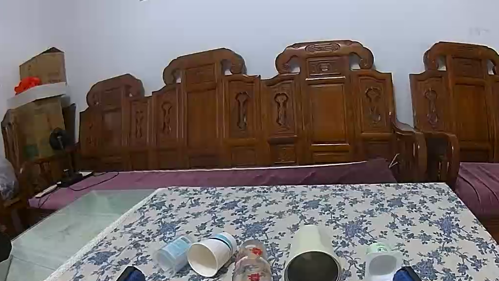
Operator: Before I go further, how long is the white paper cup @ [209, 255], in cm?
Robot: 9.9 cm.
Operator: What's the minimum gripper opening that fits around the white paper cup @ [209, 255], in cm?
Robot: 6.2 cm.
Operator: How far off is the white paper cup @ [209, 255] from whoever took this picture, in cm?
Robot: 54.0 cm.
